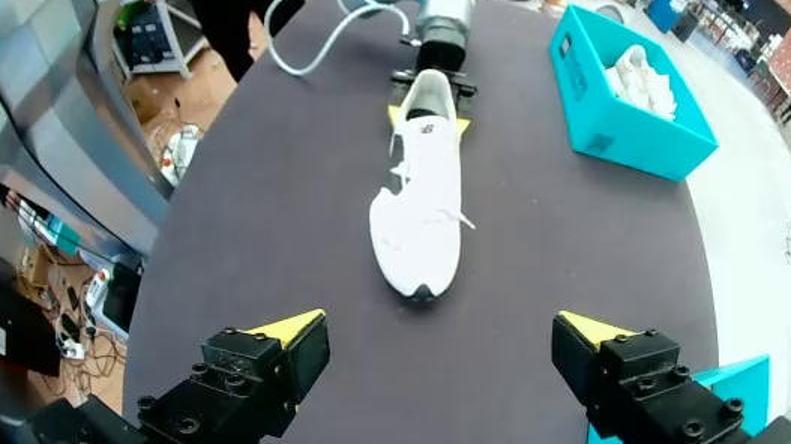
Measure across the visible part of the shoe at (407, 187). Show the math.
Actual size ≈ 9.9 cm
Edge pixels: (379, 192), (460, 179)
Apparent size = sqrt((460 - 379)^2 + (192 - 179)^2) = 82 px
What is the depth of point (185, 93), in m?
1.378
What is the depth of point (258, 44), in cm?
167.9
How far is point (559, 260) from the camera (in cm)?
42.2
